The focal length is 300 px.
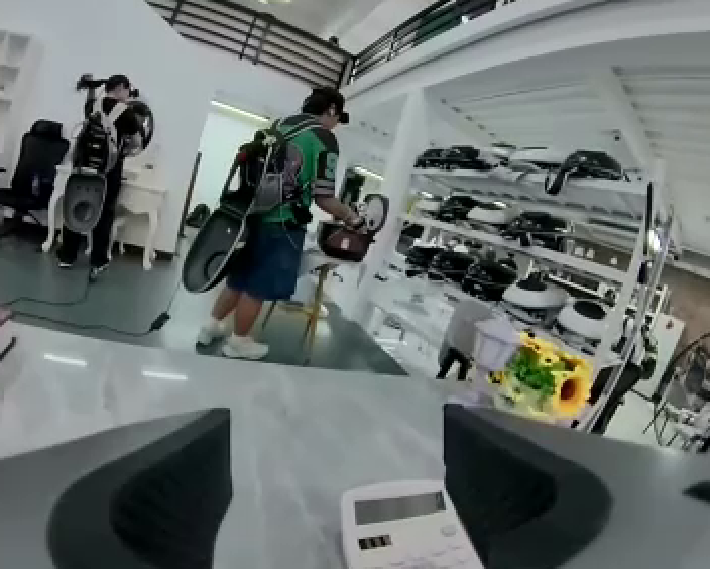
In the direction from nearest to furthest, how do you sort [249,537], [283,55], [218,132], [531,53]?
[249,537] < [531,53] < [283,55] < [218,132]

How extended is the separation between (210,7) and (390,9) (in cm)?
304.6

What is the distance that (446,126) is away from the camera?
3337 mm

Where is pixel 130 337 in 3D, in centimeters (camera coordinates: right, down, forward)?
(-131.8, 33.6, 152.2)

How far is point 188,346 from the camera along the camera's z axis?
171.8 cm

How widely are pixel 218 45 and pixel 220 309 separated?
4.247 m

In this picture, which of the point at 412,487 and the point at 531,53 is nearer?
the point at 412,487

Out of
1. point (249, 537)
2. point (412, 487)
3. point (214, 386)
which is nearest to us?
point (249, 537)

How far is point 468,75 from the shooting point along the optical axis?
2.048m

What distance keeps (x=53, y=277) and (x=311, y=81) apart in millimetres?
4475

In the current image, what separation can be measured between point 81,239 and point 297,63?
4.003 meters

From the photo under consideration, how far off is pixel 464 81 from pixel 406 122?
652mm

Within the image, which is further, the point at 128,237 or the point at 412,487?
the point at 128,237

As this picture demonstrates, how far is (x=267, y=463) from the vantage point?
0.295m

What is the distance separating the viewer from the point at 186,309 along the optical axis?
84.34 inches

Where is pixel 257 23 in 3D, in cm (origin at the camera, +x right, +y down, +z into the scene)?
(-147.4, -406.6, 362.1)

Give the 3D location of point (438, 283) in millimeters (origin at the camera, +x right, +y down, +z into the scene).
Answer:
(613, -4, 2196)

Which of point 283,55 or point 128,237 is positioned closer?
point 128,237

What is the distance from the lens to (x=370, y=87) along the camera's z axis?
10.896ft

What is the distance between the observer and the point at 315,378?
1.642ft

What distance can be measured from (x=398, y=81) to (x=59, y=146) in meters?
3.482

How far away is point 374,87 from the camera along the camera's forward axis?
326.0 centimetres

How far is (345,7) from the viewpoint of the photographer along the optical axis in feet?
16.565
